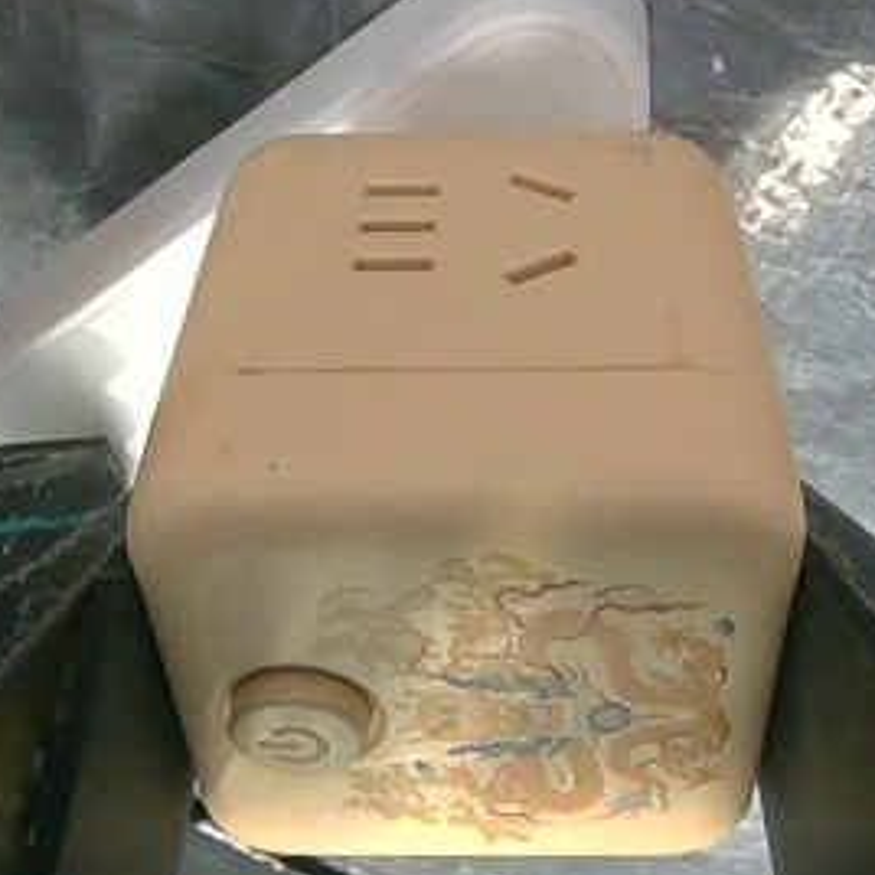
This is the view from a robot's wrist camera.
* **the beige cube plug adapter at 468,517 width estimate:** 5.5cm.
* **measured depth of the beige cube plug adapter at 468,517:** 10.1cm.
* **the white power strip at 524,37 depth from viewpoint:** 15.4cm.
